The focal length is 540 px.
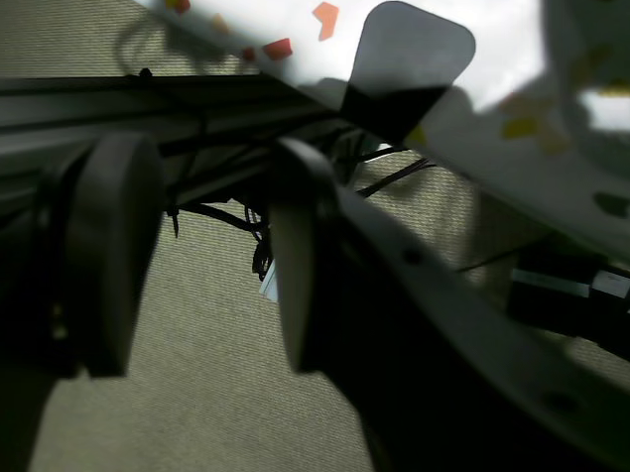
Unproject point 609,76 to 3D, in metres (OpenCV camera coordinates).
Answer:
(0.085, -0.047, 0.180)

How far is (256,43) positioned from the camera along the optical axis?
20.3cm

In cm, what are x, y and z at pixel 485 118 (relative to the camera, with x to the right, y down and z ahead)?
(5.3, -3.8, 19.0)

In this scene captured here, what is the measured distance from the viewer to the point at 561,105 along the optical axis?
18.4cm

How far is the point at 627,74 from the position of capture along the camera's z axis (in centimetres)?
17.9

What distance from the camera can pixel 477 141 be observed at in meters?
0.193

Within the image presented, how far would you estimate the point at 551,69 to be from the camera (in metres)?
0.182

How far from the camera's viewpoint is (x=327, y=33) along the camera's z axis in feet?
0.644

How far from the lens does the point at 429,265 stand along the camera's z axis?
83mm

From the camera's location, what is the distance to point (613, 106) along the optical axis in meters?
0.182

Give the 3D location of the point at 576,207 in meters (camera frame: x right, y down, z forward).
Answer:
(0.079, -0.010, 0.191)

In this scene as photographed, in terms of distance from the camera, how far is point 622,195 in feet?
0.614

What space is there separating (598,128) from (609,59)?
20 mm
